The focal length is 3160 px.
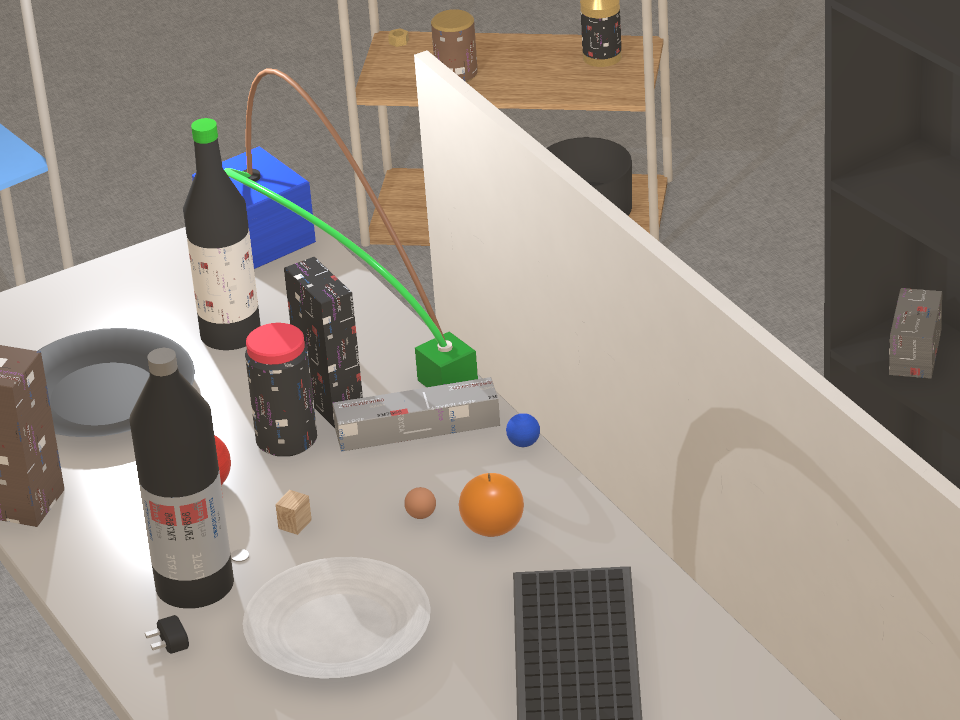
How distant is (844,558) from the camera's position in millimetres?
3612

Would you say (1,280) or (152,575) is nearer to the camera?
(152,575)

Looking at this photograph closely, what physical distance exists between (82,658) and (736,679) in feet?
2.333

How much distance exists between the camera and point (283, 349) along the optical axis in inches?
142.80

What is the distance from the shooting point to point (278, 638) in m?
3.428

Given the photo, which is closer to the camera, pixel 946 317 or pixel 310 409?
pixel 310 409

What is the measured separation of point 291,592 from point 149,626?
0.160m

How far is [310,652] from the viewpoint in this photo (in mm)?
3411

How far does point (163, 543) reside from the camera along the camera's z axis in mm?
3444

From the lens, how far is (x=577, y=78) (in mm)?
5445

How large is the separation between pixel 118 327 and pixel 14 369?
41.8 cm

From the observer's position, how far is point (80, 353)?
12.751 feet

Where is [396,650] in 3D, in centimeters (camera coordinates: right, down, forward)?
(-8.9, 31.1, 338.7)

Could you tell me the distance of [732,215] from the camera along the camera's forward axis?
560.9cm

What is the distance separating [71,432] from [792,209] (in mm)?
2169

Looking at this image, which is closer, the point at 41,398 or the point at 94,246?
the point at 41,398

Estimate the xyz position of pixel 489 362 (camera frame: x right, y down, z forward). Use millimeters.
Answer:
(13, 3, 4331)
